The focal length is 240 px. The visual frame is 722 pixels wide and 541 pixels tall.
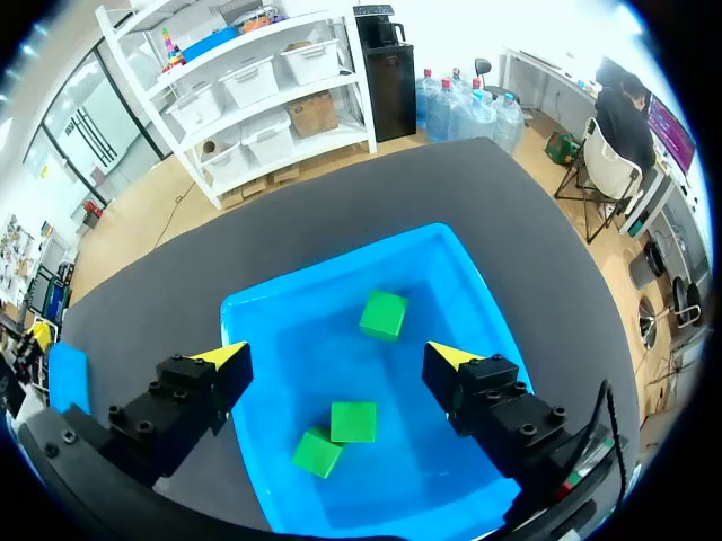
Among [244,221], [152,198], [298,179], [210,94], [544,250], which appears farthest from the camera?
[152,198]

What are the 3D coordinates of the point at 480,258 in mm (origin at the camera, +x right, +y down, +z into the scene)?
(131, -5, 210)

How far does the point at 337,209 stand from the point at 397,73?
54.23 inches

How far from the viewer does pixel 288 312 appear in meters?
0.176

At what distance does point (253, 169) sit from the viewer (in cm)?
134.5

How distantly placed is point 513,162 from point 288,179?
4.616ft

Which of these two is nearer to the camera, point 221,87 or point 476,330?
point 476,330

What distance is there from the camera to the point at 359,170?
0.298 meters

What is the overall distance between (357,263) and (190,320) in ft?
0.724

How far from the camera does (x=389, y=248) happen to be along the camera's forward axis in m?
0.149

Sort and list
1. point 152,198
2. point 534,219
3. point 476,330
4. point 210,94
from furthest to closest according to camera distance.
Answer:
point 152,198, point 210,94, point 534,219, point 476,330

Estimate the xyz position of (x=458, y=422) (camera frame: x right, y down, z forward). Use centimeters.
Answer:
(4.2, 6.0, 6.8)

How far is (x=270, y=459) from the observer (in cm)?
11.7

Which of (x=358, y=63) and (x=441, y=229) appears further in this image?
(x=358, y=63)

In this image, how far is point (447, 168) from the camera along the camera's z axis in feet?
0.910

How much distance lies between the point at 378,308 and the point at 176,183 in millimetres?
2570

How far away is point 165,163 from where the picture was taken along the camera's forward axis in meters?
2.243

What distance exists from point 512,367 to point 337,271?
0.367 ft

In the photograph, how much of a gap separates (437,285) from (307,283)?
104 mm

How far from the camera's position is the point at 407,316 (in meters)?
0.190

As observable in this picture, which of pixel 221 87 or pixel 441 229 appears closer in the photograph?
pixel 441 229

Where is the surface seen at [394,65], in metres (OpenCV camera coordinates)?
(0.275, -1.161, 1.020)

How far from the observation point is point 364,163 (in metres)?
0.303
